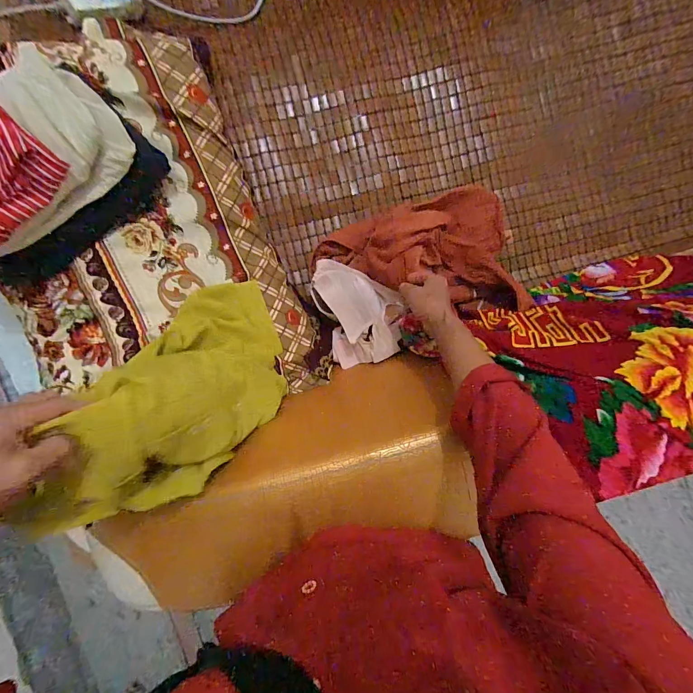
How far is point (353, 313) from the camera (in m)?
0.598
